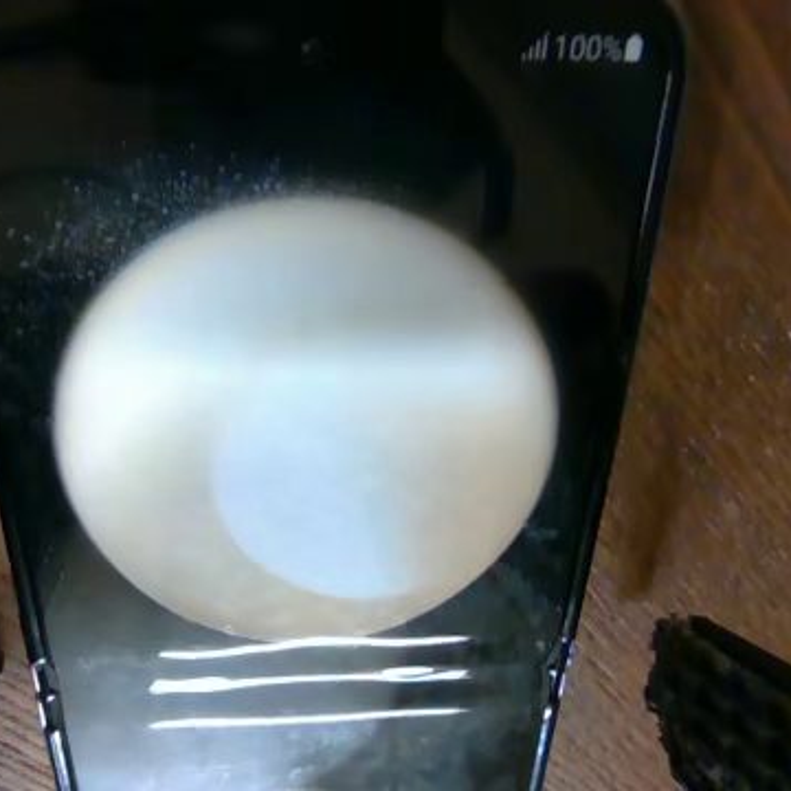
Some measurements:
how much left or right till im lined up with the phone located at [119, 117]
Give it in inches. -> 0.8 in to the left, roughly.
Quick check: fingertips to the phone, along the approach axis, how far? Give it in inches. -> About 0.3 in.
